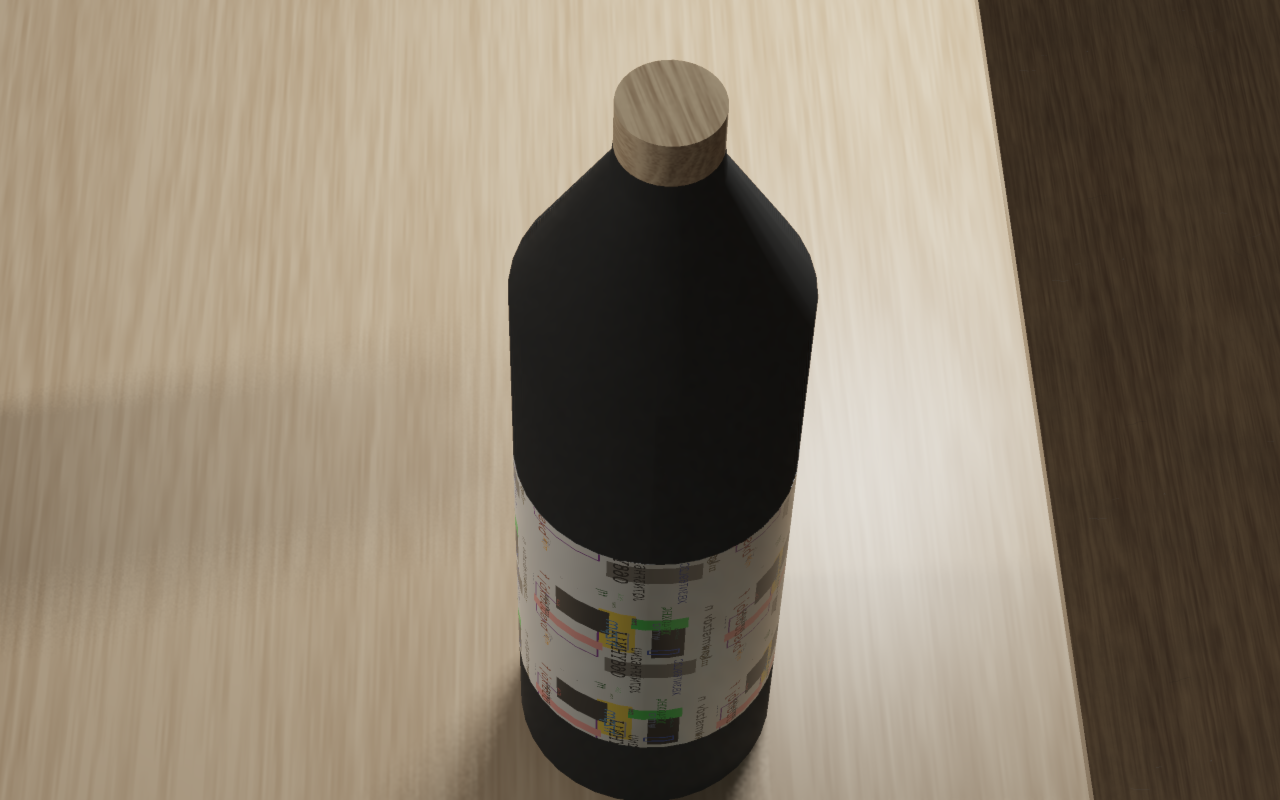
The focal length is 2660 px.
(1) What is the distance between the camera and the point at 300,290?
Solution: The point at 300,290 sits about 41 in away.
(2) At what distance from the camera does the bottle at 656,447 appear?
Solution: 29 in.
(3) The point at 1170,616: less than 160 in from camera?
Solution: yes
(4) For this image, determine the depth of the point at 551,544.
Solution: Approximately 32 in.
(5) How distant is the bottle at 656,447 from the point at 312,641?
Solution: That's roughly 10 in.
(6) Can you see whether the point at 1105,477 or the point at 566,181 is farther from the camera?
Solution: The farther one is the point at 1105,477.
